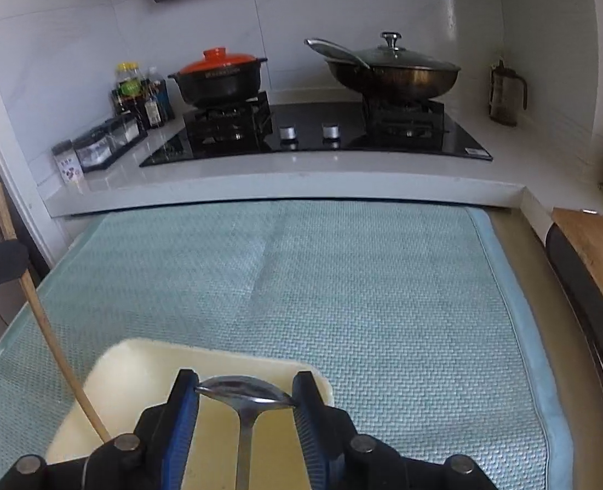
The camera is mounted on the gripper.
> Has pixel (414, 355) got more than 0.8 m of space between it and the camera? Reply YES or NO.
NO
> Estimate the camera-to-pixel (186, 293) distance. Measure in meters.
0.428
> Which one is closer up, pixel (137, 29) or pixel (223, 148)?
pixel (223, 148)
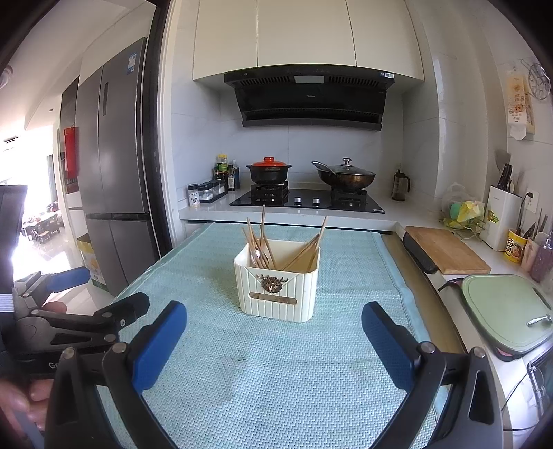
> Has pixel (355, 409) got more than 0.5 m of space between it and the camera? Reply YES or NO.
NO
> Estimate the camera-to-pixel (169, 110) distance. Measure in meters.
0.777
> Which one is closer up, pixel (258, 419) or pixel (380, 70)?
pixel (258, 419)
